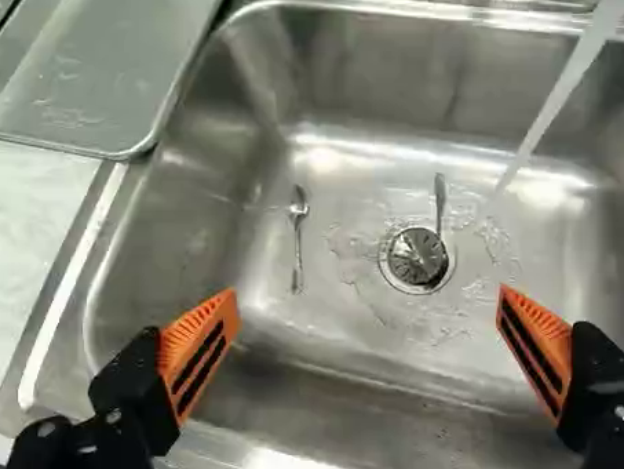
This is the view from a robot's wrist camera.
The spoon @ x=299, y=237 is how far from the camera (centimetres)?

50.5

Depth reading at the tray @ x=120, y=29 (centimetres)?

38.7

Can you tell me which is farther away, the spot at pixel x=310, y=141 or the sink @ x=380, y=62?

spot at pixel x=310, y=141

How far is the spot at pixel x=58, y=342 located from the spoon @ x=299, y=237 (centimetres)?

28.7

Can you tell how far the spot at pixel x=267, y=124 is from the camera (centimetres)?

48.7

